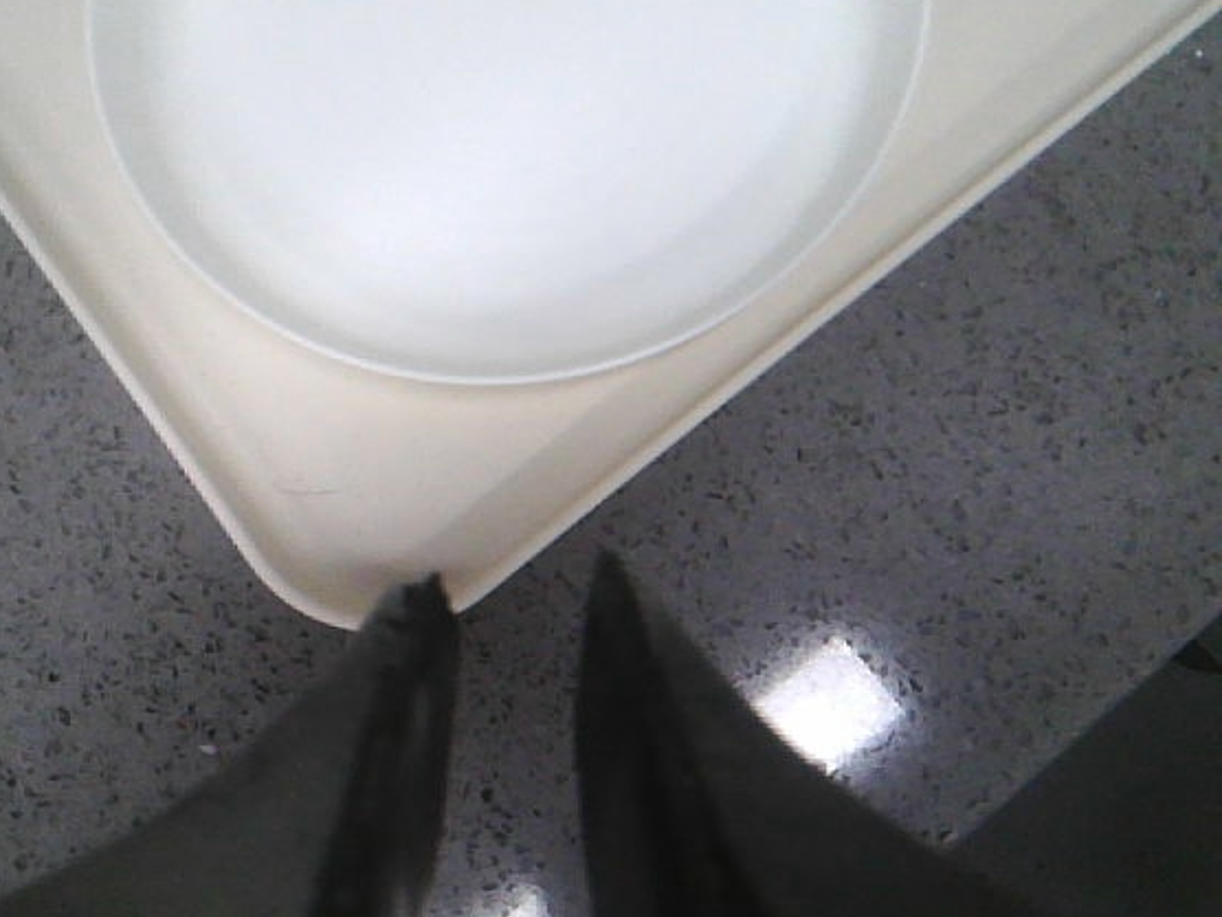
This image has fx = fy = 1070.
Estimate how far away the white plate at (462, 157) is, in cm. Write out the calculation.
True size ≈ 16.8 cm
Edges: (121, 159), (875, 159)
Size in pixels = 875 − 121 = 754 px
Distance from the camera = focal length × true size / size in pixels = 1070 × 16.8 / 754 = 23.8 cm
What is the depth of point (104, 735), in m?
0.230
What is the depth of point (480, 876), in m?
0.216
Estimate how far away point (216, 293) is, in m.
0.250
